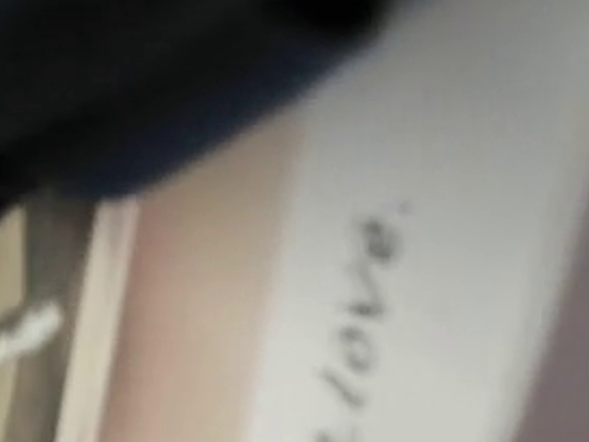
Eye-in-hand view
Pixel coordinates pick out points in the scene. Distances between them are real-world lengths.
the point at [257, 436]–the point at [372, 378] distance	16 mm
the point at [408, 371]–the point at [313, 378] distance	10 mm
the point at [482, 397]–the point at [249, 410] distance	26 mm
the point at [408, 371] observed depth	79 mm
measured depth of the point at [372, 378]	81 mm
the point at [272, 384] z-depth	91 mm
